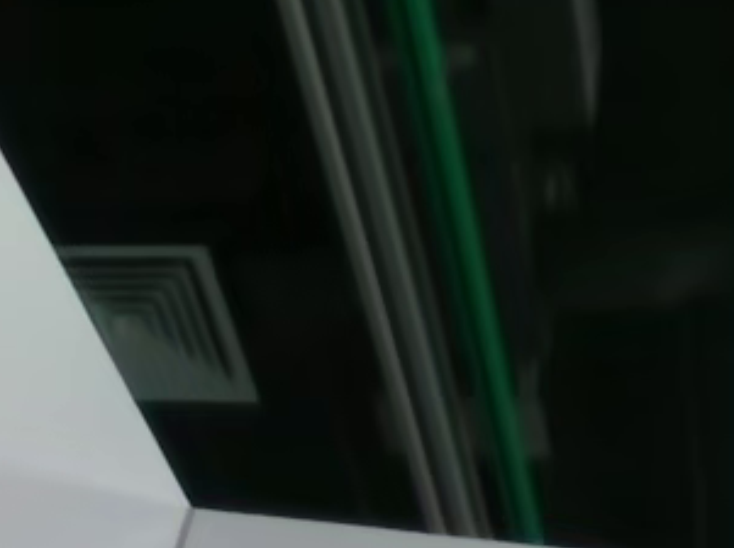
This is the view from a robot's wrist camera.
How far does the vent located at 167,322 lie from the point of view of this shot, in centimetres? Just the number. 342.1
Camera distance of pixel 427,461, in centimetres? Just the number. 336.2
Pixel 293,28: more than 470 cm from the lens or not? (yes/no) no
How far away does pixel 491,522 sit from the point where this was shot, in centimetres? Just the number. 362.1
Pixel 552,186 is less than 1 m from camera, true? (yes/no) no
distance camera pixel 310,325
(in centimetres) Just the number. 330.4
